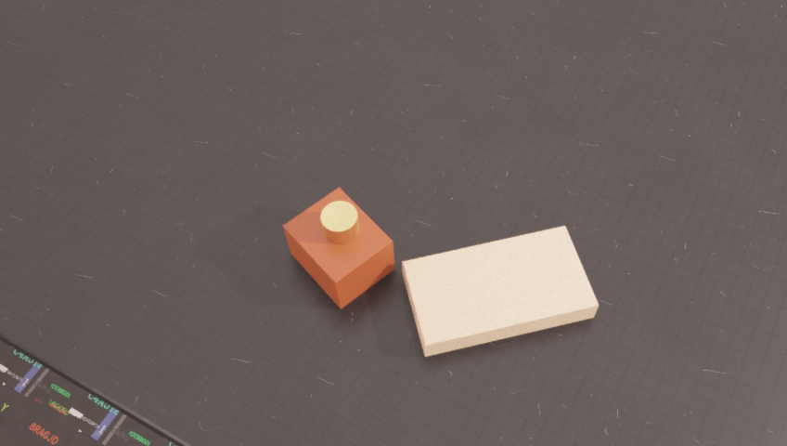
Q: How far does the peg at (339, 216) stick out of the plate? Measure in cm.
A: 1.9 centimetres.
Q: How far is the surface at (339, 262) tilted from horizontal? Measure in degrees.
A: 0 deg.
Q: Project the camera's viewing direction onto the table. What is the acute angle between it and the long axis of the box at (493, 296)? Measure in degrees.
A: 81 deg.
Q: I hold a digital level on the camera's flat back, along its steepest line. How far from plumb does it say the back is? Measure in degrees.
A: 57 deg.
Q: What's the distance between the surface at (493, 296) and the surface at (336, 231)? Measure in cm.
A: 12.6 centimetres.
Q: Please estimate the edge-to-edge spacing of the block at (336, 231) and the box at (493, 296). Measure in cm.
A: 0.9 centimetres.
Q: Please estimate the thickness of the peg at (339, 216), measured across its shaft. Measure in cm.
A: 2.7 centimetres.
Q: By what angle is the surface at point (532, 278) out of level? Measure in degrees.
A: 0 deg.
